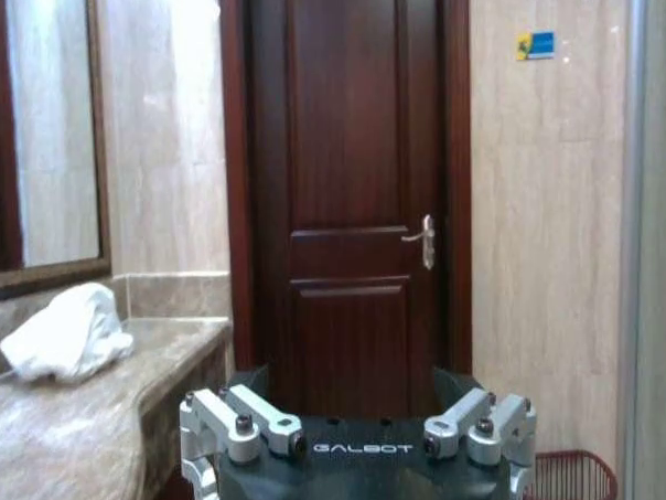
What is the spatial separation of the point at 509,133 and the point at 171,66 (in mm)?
1178

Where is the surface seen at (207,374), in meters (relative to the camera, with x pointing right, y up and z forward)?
(-0.384, -0.287, 1.098)

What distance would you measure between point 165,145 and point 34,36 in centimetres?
53.4

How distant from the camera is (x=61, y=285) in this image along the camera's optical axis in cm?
97.6

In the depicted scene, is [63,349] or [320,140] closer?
[63,349]

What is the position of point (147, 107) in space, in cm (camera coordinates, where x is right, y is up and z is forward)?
(-65.3, 37.5, 126.7)

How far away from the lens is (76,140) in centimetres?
127.5

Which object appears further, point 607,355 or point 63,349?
point 607,355

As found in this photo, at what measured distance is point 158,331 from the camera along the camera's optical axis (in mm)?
1131

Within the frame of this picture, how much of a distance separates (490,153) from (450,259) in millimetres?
299

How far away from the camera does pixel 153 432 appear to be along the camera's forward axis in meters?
0.793

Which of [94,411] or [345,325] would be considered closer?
[94,411]

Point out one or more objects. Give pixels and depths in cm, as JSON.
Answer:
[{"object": "dark door", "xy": [344, 210], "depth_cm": 134.9}]

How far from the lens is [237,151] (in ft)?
4.038

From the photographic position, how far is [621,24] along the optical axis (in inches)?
46.78

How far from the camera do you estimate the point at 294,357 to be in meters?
1.376

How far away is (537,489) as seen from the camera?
1223 mm

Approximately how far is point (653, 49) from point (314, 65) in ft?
3.630
